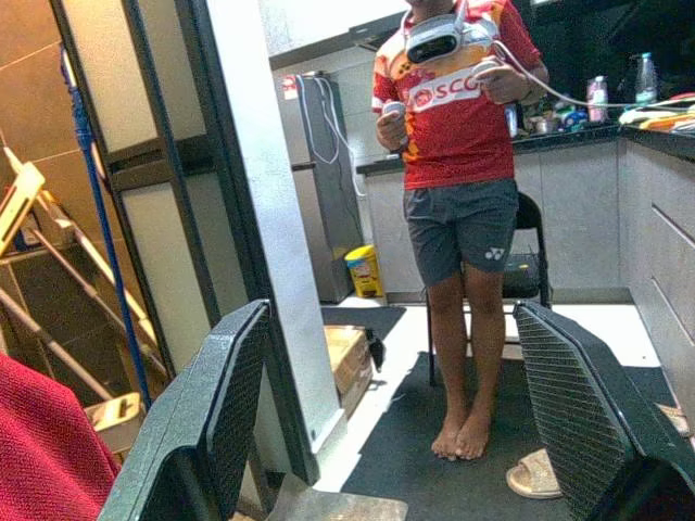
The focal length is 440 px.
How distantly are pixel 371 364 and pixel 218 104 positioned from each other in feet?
3.520

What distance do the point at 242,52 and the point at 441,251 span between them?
0.741 m

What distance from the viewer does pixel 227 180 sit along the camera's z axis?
102.1cm

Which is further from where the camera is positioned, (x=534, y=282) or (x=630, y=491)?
(x=534, y=282)

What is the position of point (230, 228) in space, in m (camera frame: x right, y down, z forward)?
(-0.283, -0.061, 1.049)

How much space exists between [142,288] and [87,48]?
0.568 m

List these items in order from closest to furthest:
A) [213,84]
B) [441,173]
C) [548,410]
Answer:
[548,410], [213,84], [441,173]

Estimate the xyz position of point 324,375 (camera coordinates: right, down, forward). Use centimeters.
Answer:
(-7.5, 35.9, 130.4)

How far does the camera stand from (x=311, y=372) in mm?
1247

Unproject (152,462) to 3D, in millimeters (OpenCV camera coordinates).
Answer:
(-29, 31, 65)

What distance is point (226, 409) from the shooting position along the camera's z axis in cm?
7.8

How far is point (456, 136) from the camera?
3.919ft

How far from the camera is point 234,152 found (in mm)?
1022

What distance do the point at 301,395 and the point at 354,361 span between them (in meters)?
0.365

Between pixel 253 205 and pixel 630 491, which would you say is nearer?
pixel 630 491

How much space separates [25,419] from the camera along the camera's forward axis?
0.616 feet

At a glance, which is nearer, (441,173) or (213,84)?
(213,84)

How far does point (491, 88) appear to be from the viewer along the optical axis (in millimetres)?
1047

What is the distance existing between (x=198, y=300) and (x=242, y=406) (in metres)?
0.979

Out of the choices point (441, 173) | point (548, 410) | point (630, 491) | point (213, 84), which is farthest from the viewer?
point (441, 173)

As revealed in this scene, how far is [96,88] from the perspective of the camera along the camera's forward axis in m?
0.998

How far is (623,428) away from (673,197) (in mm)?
1319

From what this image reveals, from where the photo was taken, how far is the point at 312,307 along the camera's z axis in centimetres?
127.2
